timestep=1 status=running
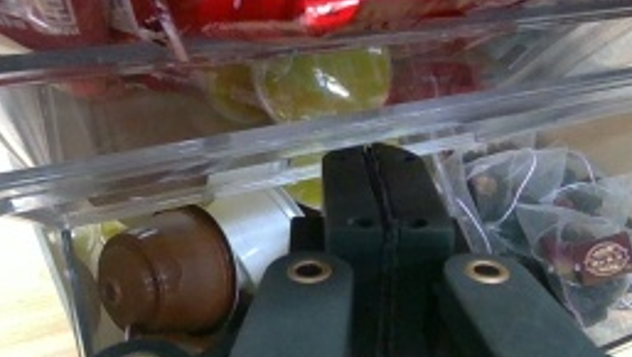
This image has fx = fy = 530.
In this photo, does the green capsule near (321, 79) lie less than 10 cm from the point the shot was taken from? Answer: No
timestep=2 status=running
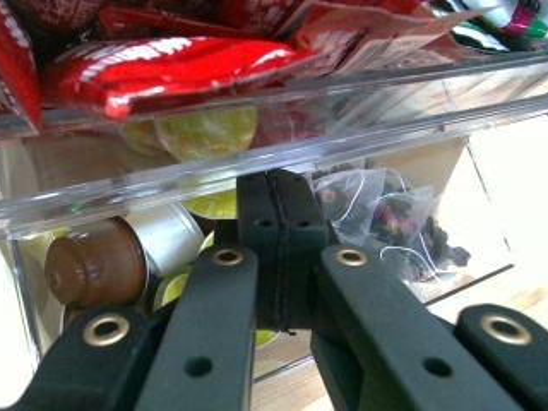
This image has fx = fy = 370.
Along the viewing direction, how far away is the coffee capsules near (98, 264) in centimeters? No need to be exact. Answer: 17 cm.
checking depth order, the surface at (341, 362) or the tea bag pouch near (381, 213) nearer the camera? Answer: It looks like the surface at (341, 362) is nearer.
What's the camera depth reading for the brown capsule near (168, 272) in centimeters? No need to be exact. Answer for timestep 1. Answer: Depth: 18 cm.
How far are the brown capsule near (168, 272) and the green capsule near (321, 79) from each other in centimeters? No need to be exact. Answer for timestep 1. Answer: Roughly 8 cm.
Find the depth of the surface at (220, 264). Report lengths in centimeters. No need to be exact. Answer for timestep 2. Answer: Around 8 cm.
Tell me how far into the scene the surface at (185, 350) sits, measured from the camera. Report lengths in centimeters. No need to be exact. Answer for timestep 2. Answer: The depth is 5 cm.
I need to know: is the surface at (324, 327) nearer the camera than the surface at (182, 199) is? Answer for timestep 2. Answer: Yes
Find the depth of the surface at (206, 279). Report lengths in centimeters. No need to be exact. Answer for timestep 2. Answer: Around 7 cm.
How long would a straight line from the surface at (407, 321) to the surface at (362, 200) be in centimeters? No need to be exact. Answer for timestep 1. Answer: Roughly 2 cm in a straight line.
